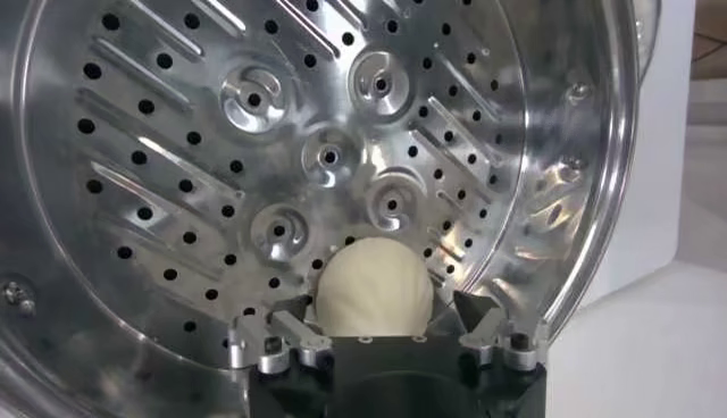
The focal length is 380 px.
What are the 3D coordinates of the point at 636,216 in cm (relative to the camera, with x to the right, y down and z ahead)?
(40.8, 0.1, 55.9)

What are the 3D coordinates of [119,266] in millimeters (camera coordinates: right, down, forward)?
(-126, 26, 190)

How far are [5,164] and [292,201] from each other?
0.128m

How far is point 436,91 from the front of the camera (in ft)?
0.770

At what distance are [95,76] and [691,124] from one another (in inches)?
54.00

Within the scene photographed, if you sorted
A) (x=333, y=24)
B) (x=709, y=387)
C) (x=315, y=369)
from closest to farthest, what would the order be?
(x=315, y=369), (x=333, y=24), (x=709, y=387)

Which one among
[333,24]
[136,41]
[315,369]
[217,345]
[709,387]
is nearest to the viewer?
[315,369]

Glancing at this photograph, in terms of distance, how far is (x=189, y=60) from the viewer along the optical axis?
0.181m

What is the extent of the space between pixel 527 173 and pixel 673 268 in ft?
1.776

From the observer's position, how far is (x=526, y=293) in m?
0.249

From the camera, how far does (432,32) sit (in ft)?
0.734

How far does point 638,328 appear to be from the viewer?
1.698ft

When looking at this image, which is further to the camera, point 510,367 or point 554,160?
point 554,160

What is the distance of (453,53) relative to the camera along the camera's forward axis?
0.762 feet

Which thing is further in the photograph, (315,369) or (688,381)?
(688,381)

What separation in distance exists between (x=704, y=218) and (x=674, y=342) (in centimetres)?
38.6

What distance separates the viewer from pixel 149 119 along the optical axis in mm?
182

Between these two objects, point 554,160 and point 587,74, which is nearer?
point 587,74

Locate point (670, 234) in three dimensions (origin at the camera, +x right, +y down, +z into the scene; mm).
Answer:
(495, 30, 601)

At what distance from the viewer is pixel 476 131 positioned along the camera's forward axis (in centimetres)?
25.3

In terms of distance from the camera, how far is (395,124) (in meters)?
0.230

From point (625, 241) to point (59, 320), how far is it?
0.663 meters

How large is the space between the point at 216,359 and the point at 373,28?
0.747 feet
